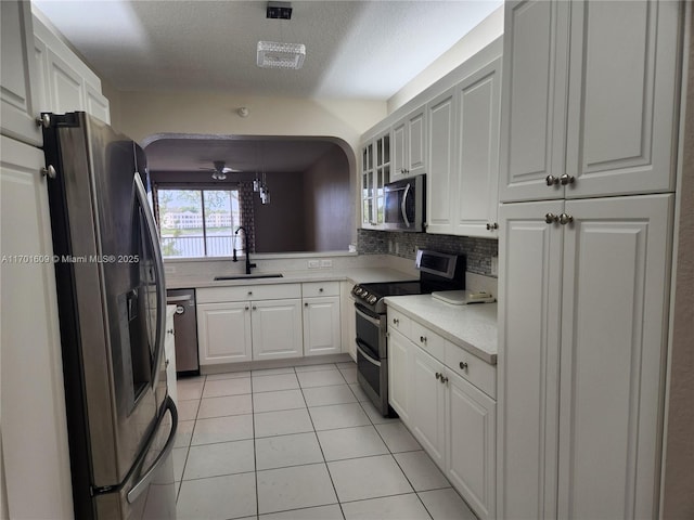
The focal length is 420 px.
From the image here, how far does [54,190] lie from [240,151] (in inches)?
230

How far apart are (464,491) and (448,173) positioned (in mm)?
1663

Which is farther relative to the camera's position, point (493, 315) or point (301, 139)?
point (301, 139)

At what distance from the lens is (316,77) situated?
3508mm

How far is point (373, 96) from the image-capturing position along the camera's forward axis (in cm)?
413

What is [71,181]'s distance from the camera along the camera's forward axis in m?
1.12

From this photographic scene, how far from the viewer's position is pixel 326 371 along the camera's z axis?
3959 millimetres

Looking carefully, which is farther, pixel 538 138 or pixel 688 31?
pixel 538 138

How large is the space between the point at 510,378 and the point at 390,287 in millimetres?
1739

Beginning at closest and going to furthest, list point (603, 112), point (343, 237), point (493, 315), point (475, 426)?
point (603, 112) < point (475, 426) < point (493, 315) < point (343, 237)

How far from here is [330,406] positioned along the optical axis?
3.18 metres

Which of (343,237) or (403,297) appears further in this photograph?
(343,237)

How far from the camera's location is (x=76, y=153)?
3.66 ft

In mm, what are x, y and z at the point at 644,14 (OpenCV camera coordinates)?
(677, -558, 948)

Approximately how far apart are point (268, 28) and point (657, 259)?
8.19ft

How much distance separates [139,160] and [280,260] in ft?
9.26

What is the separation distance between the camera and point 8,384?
0.88m

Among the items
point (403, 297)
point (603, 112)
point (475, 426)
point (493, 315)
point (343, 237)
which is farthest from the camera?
point (343, 237)

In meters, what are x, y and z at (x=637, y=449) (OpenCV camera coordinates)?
(0.71, 0.46, 1.02)

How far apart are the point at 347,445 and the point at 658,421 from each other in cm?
197

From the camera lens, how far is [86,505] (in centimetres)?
121

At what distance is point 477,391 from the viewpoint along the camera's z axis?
176 cm

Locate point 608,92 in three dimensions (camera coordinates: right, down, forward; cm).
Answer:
(66, -42, 105)
